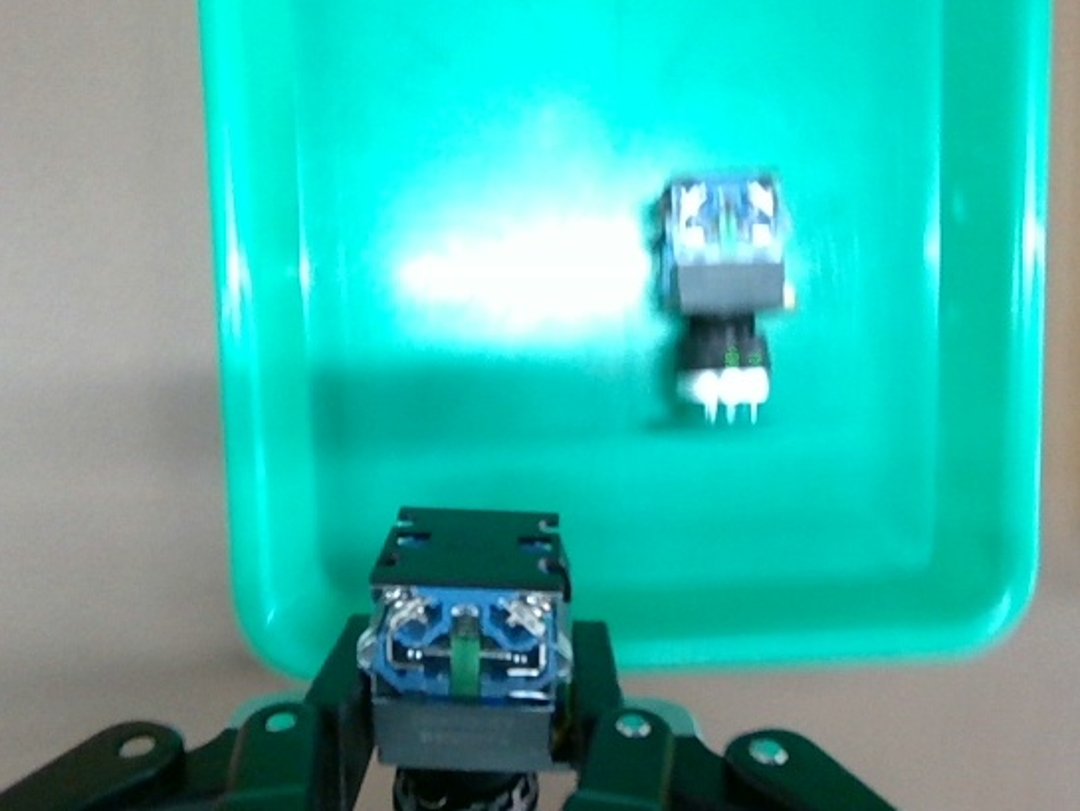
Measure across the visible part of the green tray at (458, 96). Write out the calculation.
Physical size ≈ 24.8 cm
Edges: (220, 290), (1041, 290)
Size in the image = 1041 − 220 = 821 px
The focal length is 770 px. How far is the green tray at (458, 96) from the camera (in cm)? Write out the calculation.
Depth = focal length × physical size / size in the image = 770 × 24.8 / 821 = 23.3 cm
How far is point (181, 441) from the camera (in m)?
0.25
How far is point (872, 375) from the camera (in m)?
0.26
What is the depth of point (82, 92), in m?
0.24
